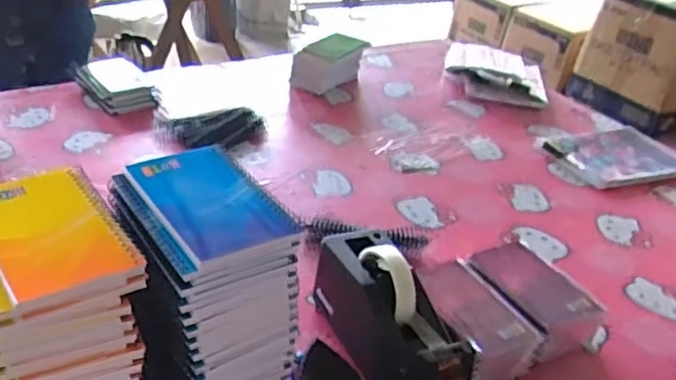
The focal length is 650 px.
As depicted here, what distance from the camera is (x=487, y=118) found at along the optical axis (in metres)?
1.292

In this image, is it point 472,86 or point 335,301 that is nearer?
point 335,301

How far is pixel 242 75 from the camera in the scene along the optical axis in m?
1.328

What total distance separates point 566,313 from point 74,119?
79.5cm

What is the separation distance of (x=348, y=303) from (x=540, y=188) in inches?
20.16

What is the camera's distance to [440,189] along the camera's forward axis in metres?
1.033

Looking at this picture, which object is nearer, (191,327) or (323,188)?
(191,327)

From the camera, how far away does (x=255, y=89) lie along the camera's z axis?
1275 millimetres

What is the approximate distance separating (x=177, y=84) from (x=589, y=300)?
848 mm

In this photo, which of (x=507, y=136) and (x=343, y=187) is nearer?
(x=343, y=187)

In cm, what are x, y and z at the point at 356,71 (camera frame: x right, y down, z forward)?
(3.2, -23.4, 133.3)

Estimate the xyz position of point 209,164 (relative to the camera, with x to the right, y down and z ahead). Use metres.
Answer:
(-0.099, -0.020, 0.497)

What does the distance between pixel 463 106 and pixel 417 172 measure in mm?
303

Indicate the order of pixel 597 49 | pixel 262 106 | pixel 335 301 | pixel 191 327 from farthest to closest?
pixel 597 49, pixel 262 106, pixel 335 301, pixel 191 327

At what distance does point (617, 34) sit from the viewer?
83.55 inches

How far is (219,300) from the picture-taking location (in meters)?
0.428

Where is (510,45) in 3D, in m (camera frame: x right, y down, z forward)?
(0.631, -0.534, 2.587)

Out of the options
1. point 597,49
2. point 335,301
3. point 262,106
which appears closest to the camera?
point 335,301

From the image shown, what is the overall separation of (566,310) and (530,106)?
704 millimetres

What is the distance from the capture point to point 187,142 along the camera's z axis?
1.045m

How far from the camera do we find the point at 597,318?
2.550 ft

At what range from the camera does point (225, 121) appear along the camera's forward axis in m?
1.090

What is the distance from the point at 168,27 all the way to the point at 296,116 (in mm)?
1346
